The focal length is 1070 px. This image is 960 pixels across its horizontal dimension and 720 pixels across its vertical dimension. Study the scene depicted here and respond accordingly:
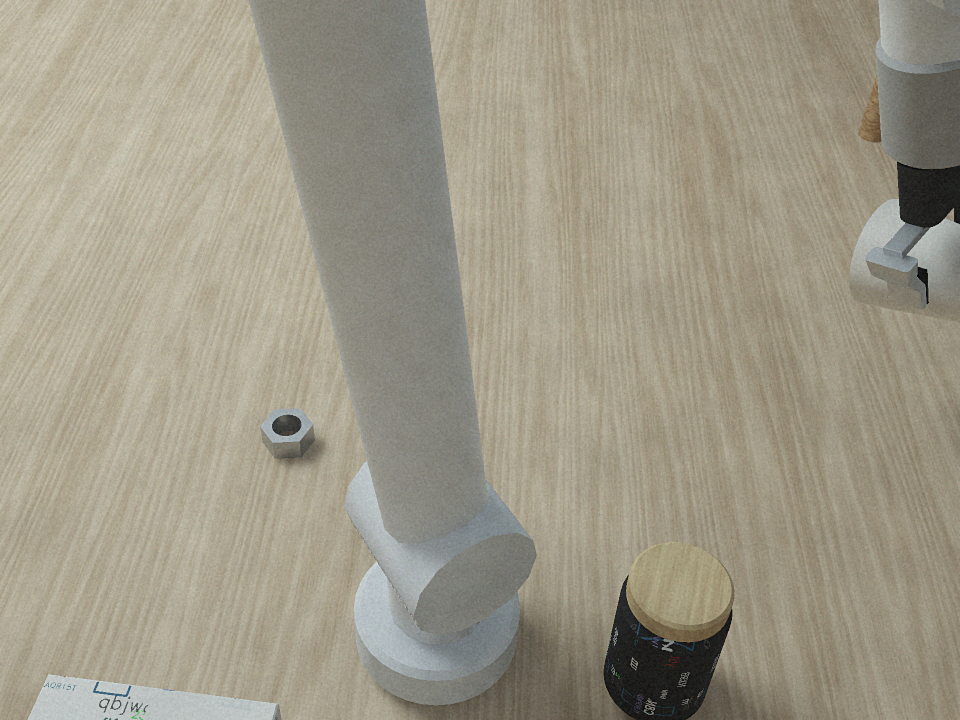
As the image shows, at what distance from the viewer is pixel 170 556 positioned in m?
0.689

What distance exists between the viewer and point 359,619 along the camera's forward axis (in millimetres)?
622

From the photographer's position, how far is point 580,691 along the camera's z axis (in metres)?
0.631

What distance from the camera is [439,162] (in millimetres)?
394

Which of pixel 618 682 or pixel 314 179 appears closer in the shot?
pixel 314 179

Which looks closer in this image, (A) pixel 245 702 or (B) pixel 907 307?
(A) pixel 245 702

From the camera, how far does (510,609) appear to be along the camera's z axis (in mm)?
629

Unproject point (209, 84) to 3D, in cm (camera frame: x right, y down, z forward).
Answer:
(-28.5, -29.0, 112.8)

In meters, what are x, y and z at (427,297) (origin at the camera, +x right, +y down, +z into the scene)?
(-0.021, -0.025, 0.423)

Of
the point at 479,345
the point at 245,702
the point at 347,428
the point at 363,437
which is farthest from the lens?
the point at 479,345

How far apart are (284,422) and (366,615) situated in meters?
0.192

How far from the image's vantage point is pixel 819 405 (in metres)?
0.813

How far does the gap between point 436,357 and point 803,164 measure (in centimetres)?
72.5

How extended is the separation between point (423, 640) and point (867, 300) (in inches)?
14.86

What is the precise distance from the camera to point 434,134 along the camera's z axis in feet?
1.257

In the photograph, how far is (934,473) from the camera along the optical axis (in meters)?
0.767

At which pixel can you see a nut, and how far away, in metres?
(290, 442), 0.743 metres
